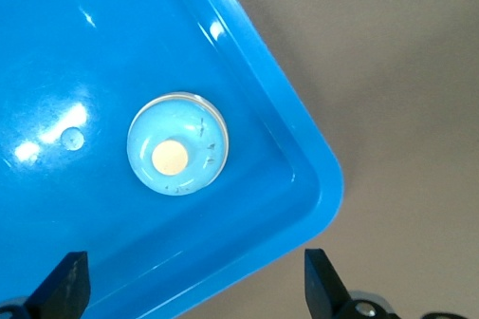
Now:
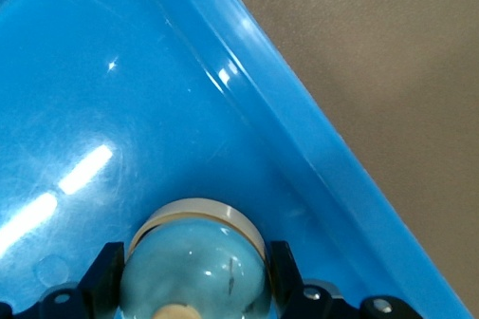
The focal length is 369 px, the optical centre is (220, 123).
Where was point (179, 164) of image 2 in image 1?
[163, 68]
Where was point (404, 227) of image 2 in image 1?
[298, 105]
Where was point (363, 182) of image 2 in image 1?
[276, 76]
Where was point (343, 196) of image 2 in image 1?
[263, 84]
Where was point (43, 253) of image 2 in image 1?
[65, 126]
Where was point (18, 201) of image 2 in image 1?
[49, 89]
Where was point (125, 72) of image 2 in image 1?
[129, 2]
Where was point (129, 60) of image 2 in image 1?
out of view
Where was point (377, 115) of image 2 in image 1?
[295, 42]
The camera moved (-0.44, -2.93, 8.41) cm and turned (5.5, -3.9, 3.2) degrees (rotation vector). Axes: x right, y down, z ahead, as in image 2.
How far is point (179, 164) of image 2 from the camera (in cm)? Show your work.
Match in image 1: (163, 68)
Lens distortion: small
Corrected for the turn = (163, 68) rotated by (-5.5, 3.9, -3.2) degrees = (187, 107)
Parallax in y = 107 - 164 = -57 px
Pixels from centre = 107 - 123 = -16 px
Depth = (focal length × move down - pixels from centre × move ahead) / parallax = (369 × (-2.93) - (-16) × 8.41) / (-57) = (-1081.17 - (-134.56)) / (-57) = -946.61 / (-57) = 16.6 cm
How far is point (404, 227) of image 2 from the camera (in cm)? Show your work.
Match in image 1: (298, 105)
Lens distortion: small
Corrected for the turn = (298, 105) rotated by (-5.5, 3.9, -3.2) degrees = (324, 135)
Parallax in y = 135 - 227 = -92 px
Pixels from centre = 135 - 123 = 12 px
Depth = (focal length × move down - pixels from centre × move ahead) / parallax = (369 × (-2.93) - 12 × 8.41) / (-92) = (-1081.17 - 100.92) / (-92) = -1182.09 / (-92) = 12.8 cm
